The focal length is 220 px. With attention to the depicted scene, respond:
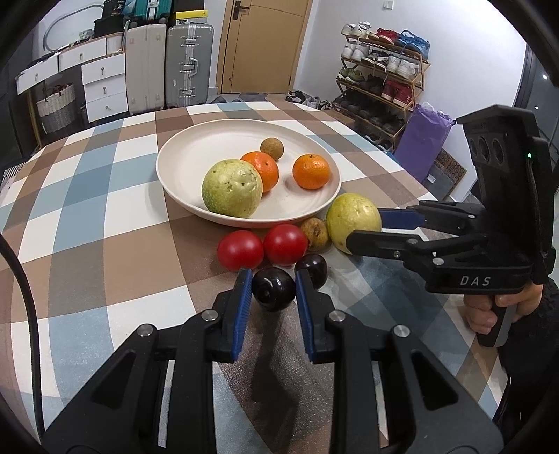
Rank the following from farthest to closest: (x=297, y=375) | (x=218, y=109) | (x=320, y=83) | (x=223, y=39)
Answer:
(x=320, y=83), (x=223, y=39), (x=218, y=109), (x=297, y=375)

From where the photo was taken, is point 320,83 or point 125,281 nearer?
point 125,281

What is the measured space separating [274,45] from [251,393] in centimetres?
257.0

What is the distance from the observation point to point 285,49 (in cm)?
184.1

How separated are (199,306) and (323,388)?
0.099 m

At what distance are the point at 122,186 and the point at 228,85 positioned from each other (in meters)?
2.212

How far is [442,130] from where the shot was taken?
35.74 inches

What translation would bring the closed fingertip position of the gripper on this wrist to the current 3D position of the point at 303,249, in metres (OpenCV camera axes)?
(0.022, -0.013, 0.021)

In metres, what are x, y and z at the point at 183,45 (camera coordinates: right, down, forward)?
(-0.635, -1.216, 1.046)

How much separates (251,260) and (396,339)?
0.101 m

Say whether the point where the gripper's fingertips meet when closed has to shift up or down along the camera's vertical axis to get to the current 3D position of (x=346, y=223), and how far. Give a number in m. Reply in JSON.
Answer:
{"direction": "up", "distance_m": 0.031}

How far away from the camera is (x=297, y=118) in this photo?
0.406 m

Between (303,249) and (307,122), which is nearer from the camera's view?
(303,249)

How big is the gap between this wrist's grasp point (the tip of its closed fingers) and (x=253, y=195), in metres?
0.058

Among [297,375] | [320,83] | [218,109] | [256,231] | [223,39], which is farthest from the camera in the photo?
[320,83]

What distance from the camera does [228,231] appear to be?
17.8cm

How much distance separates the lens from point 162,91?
49.29 inches

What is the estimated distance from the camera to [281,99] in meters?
2.067

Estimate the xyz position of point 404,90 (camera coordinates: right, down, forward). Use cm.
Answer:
(87.4, -85.3, 104.9)

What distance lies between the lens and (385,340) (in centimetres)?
6.5

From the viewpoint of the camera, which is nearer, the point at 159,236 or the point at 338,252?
the point at 159,236

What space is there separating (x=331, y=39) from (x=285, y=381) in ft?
8.178

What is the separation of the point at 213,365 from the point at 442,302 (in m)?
0.216

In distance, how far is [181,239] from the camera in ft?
0.536

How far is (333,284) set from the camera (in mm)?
159

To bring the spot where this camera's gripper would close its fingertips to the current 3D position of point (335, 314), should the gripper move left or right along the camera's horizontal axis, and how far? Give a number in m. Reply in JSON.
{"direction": "right", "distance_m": 0.025}

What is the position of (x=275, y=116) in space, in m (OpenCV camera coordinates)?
(0.004, -0.200, 0.391)
